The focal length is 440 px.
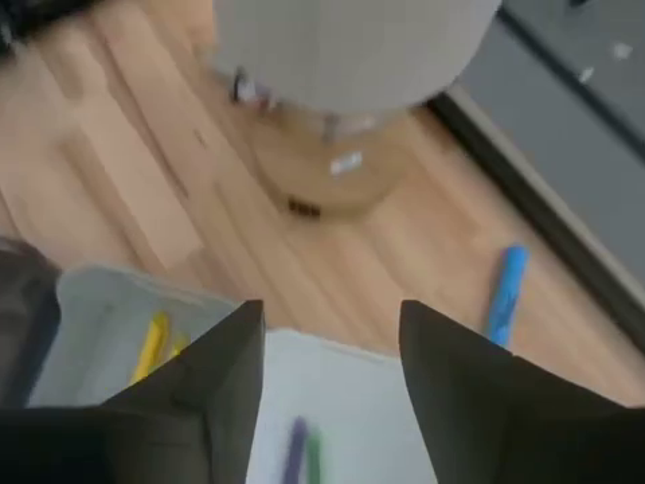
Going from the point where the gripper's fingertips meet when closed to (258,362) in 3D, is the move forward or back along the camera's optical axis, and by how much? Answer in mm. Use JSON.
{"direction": "back", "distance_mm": 20}

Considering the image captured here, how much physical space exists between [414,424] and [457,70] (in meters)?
0.26

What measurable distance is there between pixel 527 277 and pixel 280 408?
24.1 cm

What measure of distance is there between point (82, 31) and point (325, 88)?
381 millimetres

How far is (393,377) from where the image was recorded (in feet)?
1.16

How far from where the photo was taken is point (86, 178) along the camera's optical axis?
0.40m

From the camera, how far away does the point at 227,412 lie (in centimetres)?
6.5

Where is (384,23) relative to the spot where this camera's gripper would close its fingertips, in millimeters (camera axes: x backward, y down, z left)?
(-65, -106, -22)

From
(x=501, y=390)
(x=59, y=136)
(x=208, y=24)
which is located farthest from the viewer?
(x=208, y=24)

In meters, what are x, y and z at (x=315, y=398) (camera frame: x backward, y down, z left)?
(-0.344, 0.124, 0.006)

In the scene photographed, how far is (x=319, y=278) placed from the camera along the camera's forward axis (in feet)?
1.25

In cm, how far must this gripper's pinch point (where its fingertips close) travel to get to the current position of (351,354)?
23.4

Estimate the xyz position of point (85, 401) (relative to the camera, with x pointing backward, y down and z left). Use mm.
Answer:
(-330, 126, 188)

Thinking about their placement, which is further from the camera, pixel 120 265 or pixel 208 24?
pixel 208 24

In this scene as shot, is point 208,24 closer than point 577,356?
No

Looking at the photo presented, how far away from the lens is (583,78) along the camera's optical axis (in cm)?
152.4

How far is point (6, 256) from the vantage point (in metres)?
0.34

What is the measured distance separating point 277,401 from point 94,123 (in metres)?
0.32

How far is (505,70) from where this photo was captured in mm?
1516

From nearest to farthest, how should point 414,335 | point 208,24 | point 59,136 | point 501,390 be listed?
point 501,390 → point 414,335 → point 59,136 → point 208,24

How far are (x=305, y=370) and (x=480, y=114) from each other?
0.29 meters

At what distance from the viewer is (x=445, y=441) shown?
84 millimetres

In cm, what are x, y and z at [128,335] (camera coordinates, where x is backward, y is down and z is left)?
(-34.8, 7.7, 16.1)

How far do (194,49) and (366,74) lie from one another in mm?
317

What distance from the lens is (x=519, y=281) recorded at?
1.243 ft

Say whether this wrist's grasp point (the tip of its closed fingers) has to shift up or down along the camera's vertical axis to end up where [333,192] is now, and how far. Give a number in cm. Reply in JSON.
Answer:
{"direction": "up", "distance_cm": 6.1}

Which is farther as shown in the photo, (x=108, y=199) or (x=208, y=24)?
(x=208, y=24)
